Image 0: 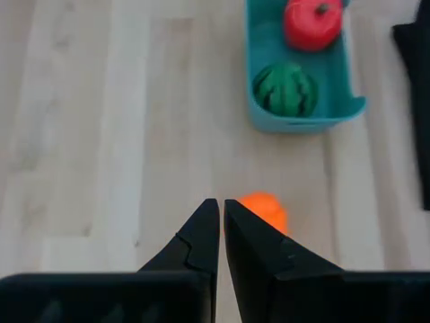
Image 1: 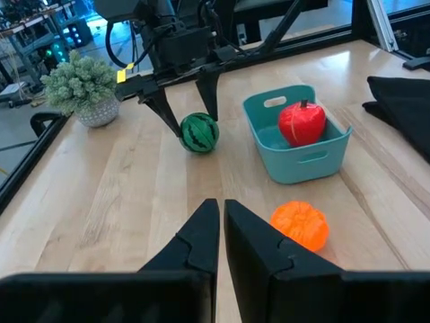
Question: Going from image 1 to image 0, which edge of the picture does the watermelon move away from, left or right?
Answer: Left

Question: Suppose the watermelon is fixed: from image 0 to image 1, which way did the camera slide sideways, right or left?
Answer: Right

